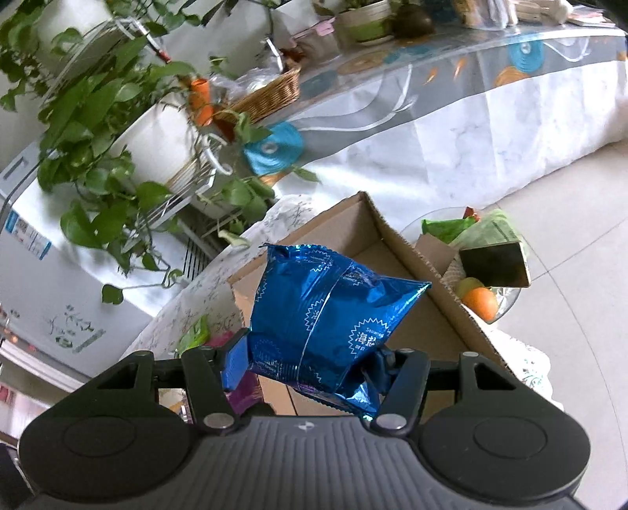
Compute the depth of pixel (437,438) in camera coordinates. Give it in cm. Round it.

About 5 cm

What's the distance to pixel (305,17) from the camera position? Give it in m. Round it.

About 0.48 m

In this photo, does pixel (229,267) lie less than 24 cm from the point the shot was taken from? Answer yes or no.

No

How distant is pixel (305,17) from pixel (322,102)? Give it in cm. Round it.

About 29 cm

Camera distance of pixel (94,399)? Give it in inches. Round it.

About 2 in

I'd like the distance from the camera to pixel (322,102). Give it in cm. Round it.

About 43 cm

